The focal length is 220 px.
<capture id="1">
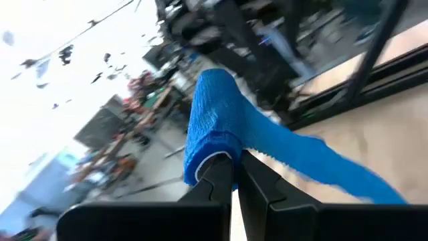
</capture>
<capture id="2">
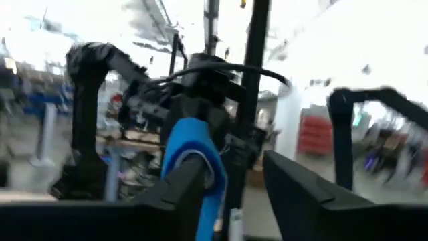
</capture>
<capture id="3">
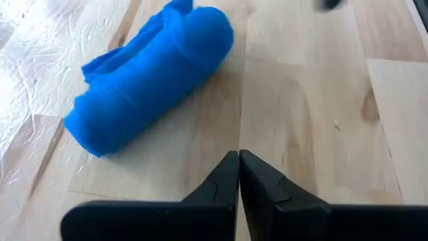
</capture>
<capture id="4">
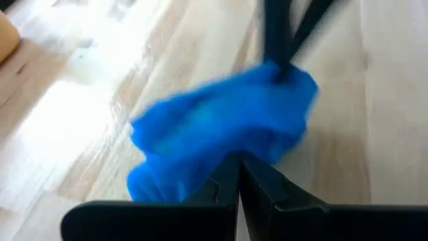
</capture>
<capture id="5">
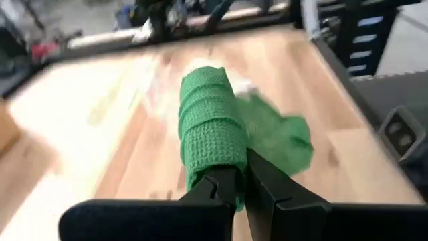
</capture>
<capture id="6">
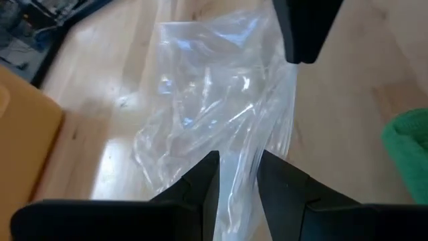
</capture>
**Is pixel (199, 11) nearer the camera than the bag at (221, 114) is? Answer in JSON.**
{"estimate": false}

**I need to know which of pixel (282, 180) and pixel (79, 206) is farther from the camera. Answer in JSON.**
{"estimate": "pixel (282, 180)"}

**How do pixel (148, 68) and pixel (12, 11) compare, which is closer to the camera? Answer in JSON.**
{"estimate": "pixel (148, 68)"}

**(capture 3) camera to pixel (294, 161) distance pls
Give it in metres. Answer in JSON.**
{"estimate_m": 0.13}

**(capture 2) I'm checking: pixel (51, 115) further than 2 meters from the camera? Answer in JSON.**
{"estimate": true}

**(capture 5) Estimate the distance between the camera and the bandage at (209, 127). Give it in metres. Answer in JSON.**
{"estimate_m": 0.10}

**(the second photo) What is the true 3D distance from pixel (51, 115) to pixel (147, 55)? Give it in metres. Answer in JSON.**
{"estimate_m": 1.99}

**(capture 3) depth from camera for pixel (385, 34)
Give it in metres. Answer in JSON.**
{"estimate_m": 0.17}

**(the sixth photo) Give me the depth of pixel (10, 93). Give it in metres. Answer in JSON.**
{"estimate_m": 0.28}

